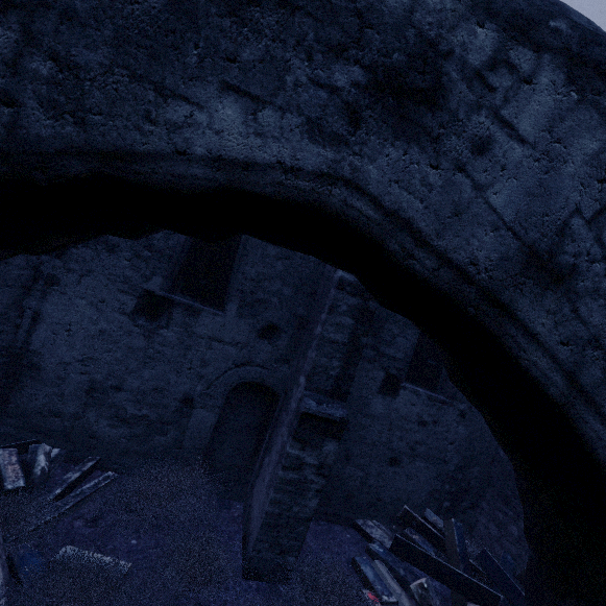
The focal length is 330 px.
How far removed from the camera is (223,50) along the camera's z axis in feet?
3.83

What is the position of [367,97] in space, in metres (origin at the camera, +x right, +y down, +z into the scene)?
(0.23, -0.74, 1.20)

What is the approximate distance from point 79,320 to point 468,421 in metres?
6.77

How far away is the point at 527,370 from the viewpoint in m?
1.29

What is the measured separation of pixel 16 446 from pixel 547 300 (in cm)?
626

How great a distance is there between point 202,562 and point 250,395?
224cm

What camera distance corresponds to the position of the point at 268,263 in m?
5.43

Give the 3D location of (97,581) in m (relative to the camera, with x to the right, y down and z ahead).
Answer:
(-1.83, 2.49, 3.01)

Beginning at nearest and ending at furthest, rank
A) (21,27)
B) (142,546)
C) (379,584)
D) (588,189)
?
(21,27) < (588,189) < (142,546) < (379,584)

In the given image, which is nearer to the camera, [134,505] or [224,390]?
[134,505]

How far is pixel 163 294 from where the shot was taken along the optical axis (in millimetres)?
5174

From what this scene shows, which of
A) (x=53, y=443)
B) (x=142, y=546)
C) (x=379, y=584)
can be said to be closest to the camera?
(x=142, y=546)

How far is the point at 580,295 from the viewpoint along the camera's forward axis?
50.5 inches

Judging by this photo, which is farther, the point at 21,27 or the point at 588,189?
the point at 588,189

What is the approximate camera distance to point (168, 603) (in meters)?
3.15

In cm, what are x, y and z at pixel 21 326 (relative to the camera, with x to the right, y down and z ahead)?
(-397, 34, 484)

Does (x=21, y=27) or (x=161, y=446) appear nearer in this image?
(x=21, y=27)

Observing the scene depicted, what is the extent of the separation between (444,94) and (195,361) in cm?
493

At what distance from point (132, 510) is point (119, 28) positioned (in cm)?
501

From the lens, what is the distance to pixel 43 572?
3203 millimetres

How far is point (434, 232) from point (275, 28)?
0.90m

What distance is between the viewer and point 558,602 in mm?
1892

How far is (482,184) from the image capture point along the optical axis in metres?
1.24
